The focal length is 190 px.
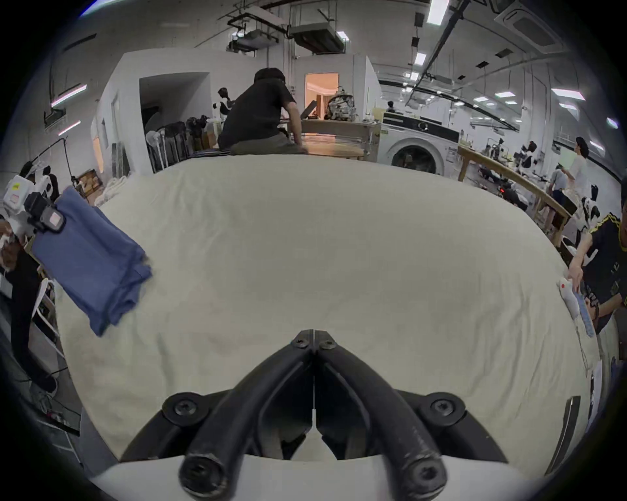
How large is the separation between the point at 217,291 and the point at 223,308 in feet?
0.10

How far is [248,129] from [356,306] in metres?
1.06

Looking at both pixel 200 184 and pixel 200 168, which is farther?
pixel 200 168

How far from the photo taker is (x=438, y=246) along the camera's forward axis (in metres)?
0.30

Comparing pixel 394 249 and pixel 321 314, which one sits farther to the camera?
pixel 394 249

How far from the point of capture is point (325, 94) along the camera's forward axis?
490.8 centimetres

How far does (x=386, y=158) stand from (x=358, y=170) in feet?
2.55

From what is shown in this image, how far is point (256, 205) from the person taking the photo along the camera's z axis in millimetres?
404

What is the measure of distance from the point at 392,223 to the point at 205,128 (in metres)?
5.15

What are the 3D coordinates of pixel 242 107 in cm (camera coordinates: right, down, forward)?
(-42.1, -84.9, 83.7)

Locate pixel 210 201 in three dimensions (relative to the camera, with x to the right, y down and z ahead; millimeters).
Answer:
(-265, -127, 421)

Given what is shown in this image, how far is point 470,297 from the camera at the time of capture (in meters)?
0.21

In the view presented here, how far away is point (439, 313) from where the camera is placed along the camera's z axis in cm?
19.8

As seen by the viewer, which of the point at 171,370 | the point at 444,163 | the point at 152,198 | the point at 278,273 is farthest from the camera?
the point at 444,163

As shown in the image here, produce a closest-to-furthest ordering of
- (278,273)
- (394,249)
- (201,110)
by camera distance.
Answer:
(278,273) → (394,249) → (201,110)

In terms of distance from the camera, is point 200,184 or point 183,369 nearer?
point 183,369

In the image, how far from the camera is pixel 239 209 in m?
0.39

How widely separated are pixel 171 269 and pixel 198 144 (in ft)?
16.29

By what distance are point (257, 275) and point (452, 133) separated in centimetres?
150.6

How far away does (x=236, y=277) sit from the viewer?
0.24m

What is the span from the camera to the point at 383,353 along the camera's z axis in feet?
0.55

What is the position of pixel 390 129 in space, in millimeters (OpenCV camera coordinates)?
(549, -861, 1066)

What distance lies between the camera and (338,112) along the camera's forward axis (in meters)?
1.28
